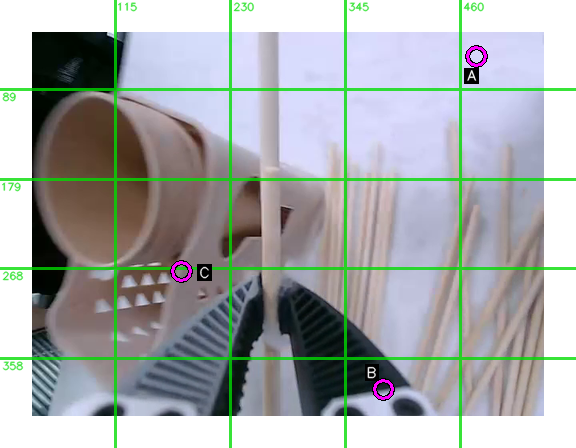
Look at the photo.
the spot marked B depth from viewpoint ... 8.3 centimeters
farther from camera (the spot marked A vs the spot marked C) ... the spot marked A
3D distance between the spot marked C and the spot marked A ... 23.9 centimeters
